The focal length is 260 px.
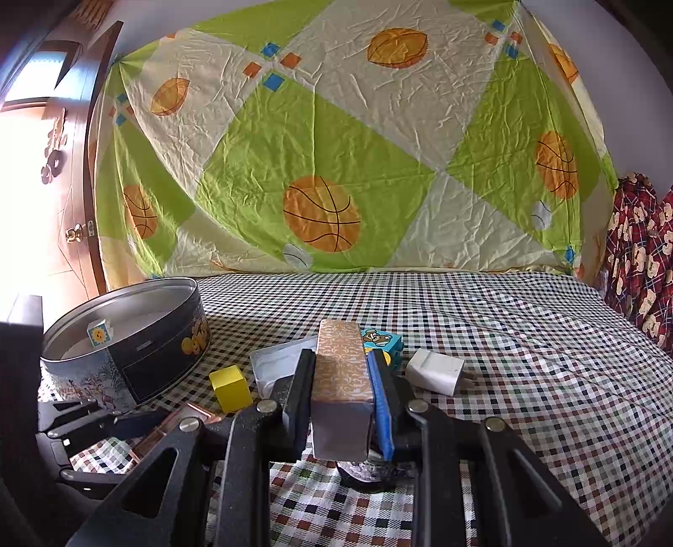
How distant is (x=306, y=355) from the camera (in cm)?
11.0

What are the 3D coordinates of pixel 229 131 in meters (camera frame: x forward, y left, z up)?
(0.445, 0.237, 0.342)

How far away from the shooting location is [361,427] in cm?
9.2

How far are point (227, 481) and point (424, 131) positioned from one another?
0.543 meters

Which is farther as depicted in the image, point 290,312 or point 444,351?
point 290,312

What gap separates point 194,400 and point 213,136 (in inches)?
20.90

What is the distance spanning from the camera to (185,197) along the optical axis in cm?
52.4

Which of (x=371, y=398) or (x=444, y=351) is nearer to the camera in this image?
(x=371, y=398)

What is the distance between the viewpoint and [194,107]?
1.396 feet

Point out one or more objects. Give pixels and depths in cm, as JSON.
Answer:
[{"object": "patterned box", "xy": [340, 370], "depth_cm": 10.7}]

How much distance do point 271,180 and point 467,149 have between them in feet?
1.321

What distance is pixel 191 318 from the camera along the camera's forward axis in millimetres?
251

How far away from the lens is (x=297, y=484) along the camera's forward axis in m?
0.125

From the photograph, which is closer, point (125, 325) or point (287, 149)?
point (125, 325)

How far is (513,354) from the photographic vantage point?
233 millimetres

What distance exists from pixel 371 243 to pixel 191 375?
40.0 cm

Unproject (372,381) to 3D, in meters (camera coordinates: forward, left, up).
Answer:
(0.100, -0.013, -0.037)

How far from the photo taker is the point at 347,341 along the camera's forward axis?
13.3 cm
